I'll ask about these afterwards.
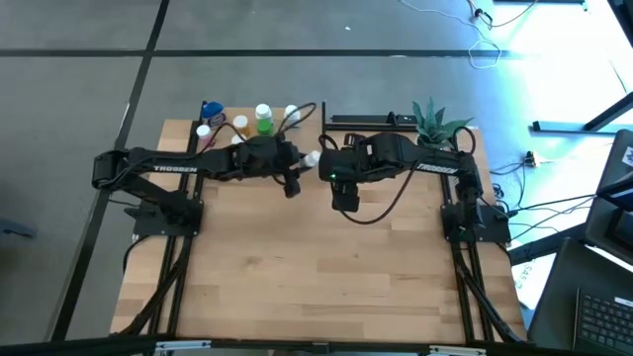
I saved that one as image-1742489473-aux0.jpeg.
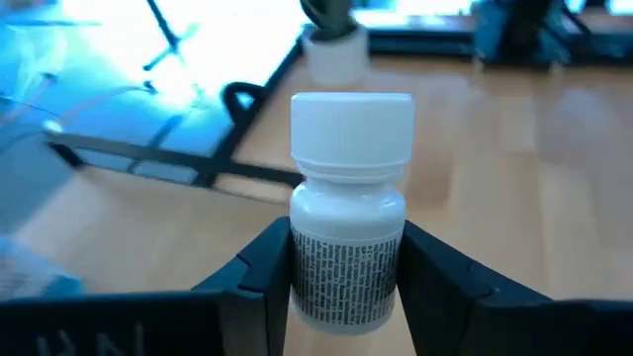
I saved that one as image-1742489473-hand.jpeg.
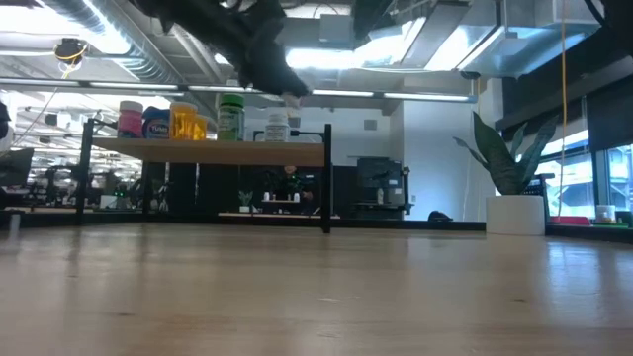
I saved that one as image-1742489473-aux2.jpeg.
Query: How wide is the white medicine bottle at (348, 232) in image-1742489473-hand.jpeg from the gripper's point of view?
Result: 35 mm
